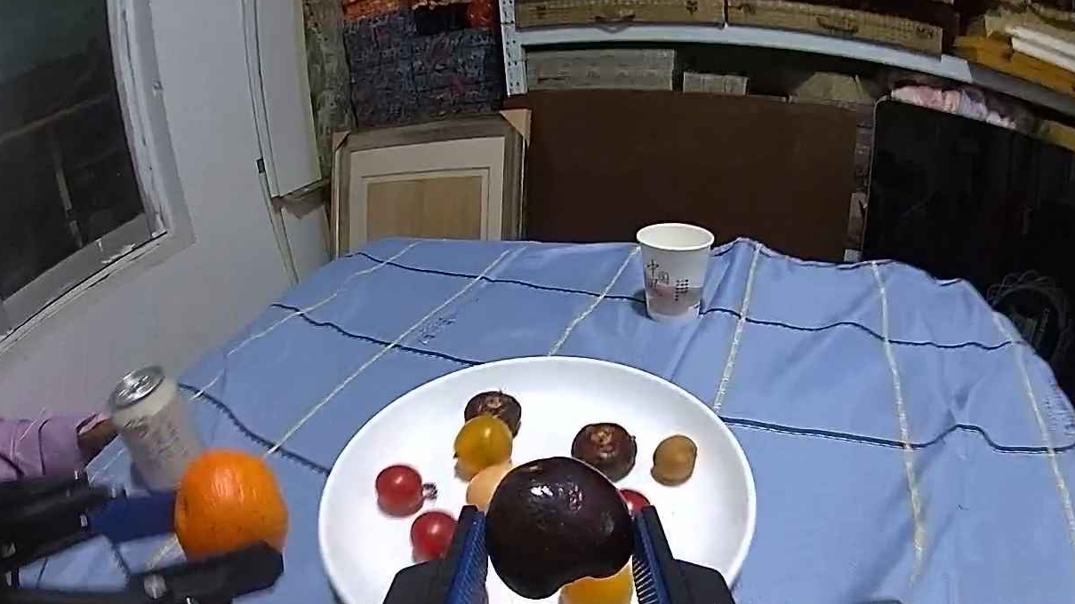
Q1. Measured side to side, is the paper cup near (x=673, y=250) larger than 14 centimeters?
1: Yes 2: No
A1. 2: No

Q2. How far is the drink can near (x=149, y=414) away from the white oval plate near (x=708, y=514)?
1: 40.1 centimeters 2: 168.0 centimeters 3: 19.6 centimeters 4: 82.0 centimeters
A2. 1: 40.1 centimeters

Q3. What's the depth of the drink can near (x=149, y=414) in this frame?
1: 32.7 centimeters 2: 138.4 centimeters 3: 67.3 centimeters
A3. 1: 32.7 centimeters

